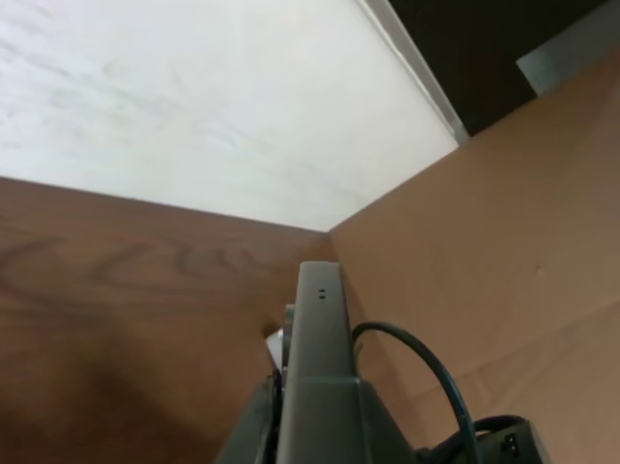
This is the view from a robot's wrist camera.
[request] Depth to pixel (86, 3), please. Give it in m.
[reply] 0.363 m
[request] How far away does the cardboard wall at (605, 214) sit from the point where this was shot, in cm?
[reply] 89.0 cm
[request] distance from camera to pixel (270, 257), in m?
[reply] 0.875 m
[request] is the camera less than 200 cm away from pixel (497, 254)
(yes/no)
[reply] Yes
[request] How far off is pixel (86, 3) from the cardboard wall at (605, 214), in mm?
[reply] 888 mm
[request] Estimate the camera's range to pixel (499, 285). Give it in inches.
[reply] 38.3 in
